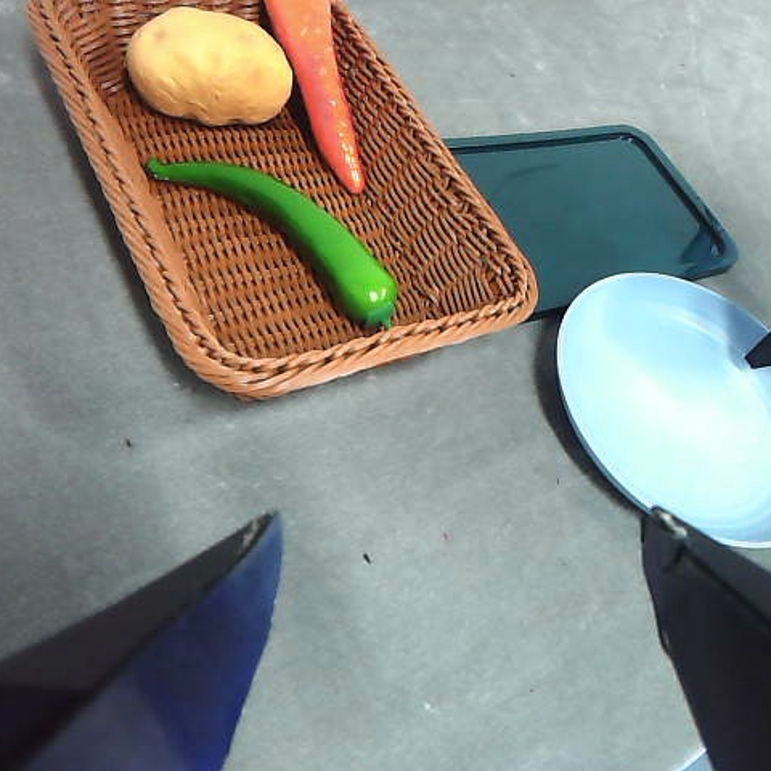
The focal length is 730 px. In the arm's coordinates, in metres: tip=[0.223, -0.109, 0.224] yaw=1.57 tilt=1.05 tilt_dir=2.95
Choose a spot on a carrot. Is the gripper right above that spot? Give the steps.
Carrot: at (320, 82)
Spot straight below the gripper: (307, 766)
Error right in the image: about -0.046 m
Error up in the image: about 0.359 m
Image right, in the arm's axes = (cos(yaw), sin(yaw)) = (cos(1.57), sin(1.57)) = (0.001, 1.000)
Image up, in the arm's axes = (-sin(yaw), cos(yaw)) = (-1.000, 0.001)
Move = error right * image right + error up * image up = -0.046 * (0.001, 1.000) + 0.359 * (-1.000, 0.001) = (-0.359, -0.046) m
Goal = tip + move = (0.223, -0.109) + (-0.359, -0.046) = (-0.136, -0.155) m
Distance to move = sqrt((-0.359)^2 + (-0.046)^2) = 0.362 m
Lined up (within 0.02 m)? 0.362 >= 0.02, so no
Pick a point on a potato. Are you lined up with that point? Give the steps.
Potato: at (209, 66)
Spot straight below the gripper: (307, 766)
Error right in the image: about -0.106 m
Error up in the image: about 0.334 m
Image right, in the arm's axes = (cos(yaw), sin(yaw)) = (cos(1.57), sin(1.57)) = (0.001, 1.000)
Image up, in the arm's axes = (-sin(yaw), cos(yaw)) = (-1.000, 0.001)
Move = error right * image right + error up * image up = -0.106 * (0.001, 1.000) + 0.334 * (-1.000, 0.001) = (-0.334, -0.106) m
Goal = tip + move = (0.223, -0.109) + (-0.334, -0.106) = (-0.111, -0.215) m
Distance to move = sqrt((-0.334)^2 + (-0.106)^2) = 0.350 m
Lined up (within 0.02 m)? 0.350 >= 0.02, so no
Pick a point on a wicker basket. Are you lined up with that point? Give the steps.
Wicker basket: at (469, 259)
Spot straight below the gripper: (307, 766)
Error right in the image: about 0.054 m
Error up in the image: about 0.254 m
Image right, in the arm's axes = (cos(yaw), sin(yaw)) = (cos(1.57), sin(1.57)) = (0.001, 1.000)
Image up, in the arm's axes = (-sin(yaw), cos(yaw)) = (-1.000, 0.001)
Move = error right * image right + error up * image up = 0.054 * (0.001, 1.000) + 0.254 * (-1.000, 0.001) = (-0.254, 0.054) m
Goal = tip + move = (0.223, -0.109) + (-0.254, 0.054) = (-0.031, -0.055) m
Distance to move = sqrt((-0.254)^2 + 0.054^2) = 0.260 m
Lined up (within 0.02 m)? 0.260 >= 0.02, so no
